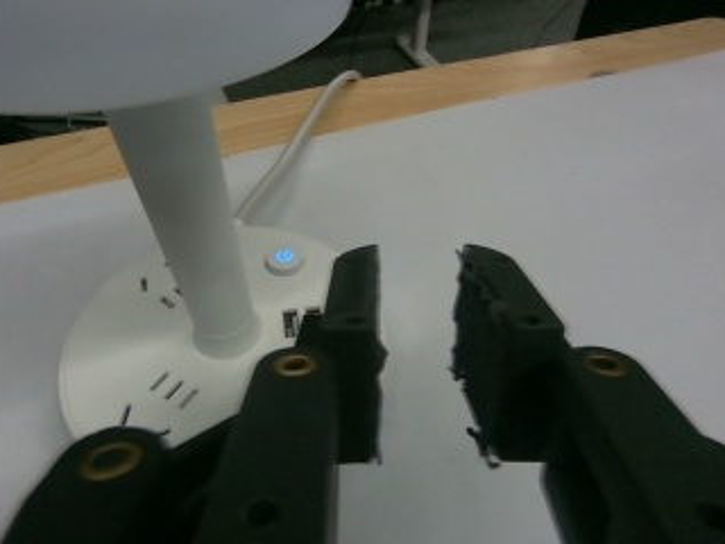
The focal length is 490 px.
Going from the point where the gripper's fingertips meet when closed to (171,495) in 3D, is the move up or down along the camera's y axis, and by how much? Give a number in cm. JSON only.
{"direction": "down", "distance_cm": 1.9}

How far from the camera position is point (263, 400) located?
0.064 meters

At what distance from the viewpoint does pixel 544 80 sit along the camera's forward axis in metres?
0.415

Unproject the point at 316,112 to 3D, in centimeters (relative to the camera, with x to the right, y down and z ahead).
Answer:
(-3.1, -10.6, 32.8)

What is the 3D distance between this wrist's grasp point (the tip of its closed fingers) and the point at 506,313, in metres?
0.037

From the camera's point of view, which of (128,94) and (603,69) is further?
(603,69)

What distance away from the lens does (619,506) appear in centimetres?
5.2

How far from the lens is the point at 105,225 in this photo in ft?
0.859

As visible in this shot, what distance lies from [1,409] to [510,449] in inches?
7.89

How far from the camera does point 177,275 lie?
0.149 m

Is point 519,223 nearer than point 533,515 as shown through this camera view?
No

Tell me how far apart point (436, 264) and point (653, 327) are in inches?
4.18

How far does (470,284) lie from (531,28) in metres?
2.160

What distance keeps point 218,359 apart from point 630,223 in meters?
0.234

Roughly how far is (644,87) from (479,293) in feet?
1.278

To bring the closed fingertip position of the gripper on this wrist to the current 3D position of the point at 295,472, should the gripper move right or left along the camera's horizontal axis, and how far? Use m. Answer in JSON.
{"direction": "left", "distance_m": 0.019}

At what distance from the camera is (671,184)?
30.1 cm

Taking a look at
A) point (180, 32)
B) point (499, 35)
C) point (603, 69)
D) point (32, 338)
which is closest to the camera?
point (180, 32)

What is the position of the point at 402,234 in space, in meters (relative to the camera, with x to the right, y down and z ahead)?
(0.021, -0.020, 0.263)

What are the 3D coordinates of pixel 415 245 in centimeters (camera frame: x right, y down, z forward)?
(2.8, -1.4, 25.8)

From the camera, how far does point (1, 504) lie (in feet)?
0.556

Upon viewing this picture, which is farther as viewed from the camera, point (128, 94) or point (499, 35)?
point (499, 35)

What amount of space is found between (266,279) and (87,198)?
14.5 centimetres

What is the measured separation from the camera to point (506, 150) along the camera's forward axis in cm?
31.8

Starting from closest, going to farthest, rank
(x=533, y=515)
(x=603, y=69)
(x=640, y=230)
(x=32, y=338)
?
(x=533, y=515)
(x=32, y=338)
(x=640, y=230)
(x=603, y=69)

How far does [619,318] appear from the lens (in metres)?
0.230

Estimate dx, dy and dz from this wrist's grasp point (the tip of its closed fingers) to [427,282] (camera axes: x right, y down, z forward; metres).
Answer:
(0.020, -0.003, 0.128)
